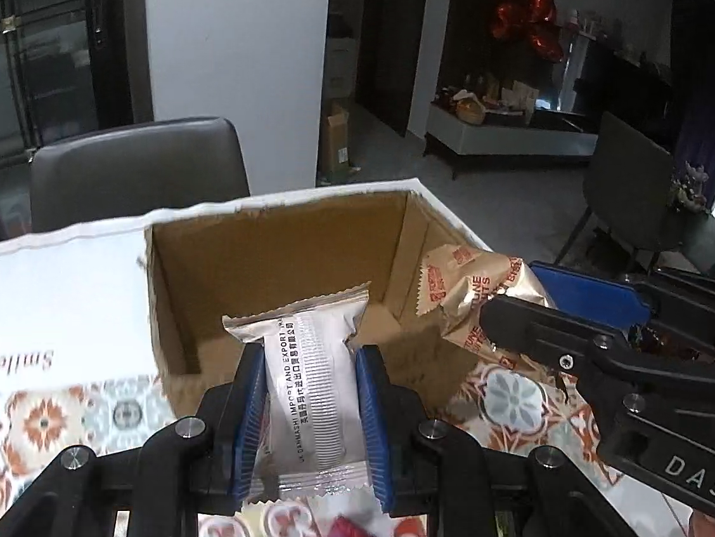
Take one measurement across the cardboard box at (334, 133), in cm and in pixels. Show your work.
True size ≈ 30.0 cm
Edges: (334, 103), (334, 176)
Size in the image = 176 − 103 = 73 px
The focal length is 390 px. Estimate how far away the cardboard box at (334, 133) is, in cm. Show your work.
Distance = focal length × true size ÷ size in the image = 390 × 30.0 ÷ 73 = 160.3 cm
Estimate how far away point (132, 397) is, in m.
0.33
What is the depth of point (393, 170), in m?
2.35
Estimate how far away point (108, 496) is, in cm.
6.5
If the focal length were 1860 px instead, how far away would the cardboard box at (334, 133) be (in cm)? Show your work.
Distance = focal length × true size ÷ size in the image = 1860 × 30.0 ÷ 73 = 764.4 cm
